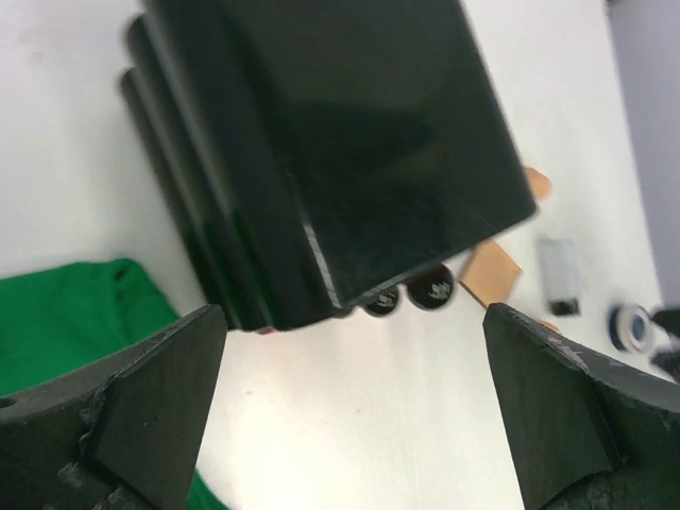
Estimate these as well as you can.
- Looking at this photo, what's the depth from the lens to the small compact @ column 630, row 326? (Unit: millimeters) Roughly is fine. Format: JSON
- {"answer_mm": 582}
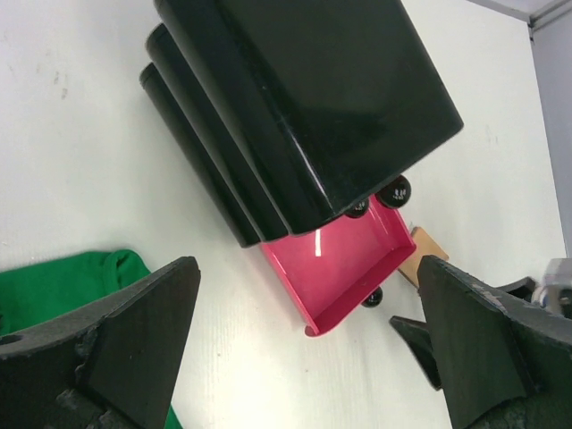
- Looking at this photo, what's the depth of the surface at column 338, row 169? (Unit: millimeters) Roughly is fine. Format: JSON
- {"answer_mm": 262}
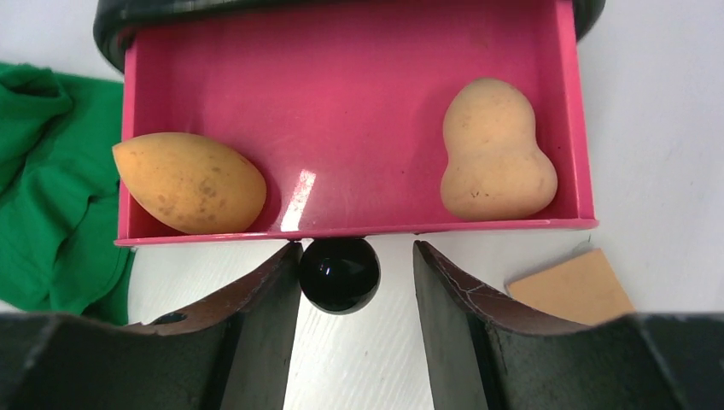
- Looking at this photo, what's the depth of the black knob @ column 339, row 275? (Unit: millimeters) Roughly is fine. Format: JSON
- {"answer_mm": 121}
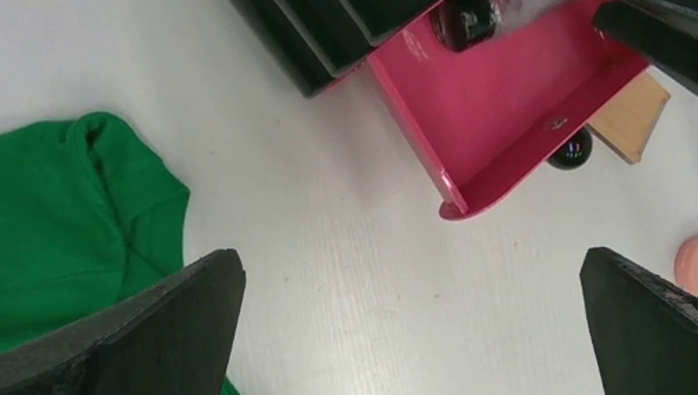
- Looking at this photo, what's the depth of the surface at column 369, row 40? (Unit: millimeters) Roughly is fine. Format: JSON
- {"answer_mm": 234}
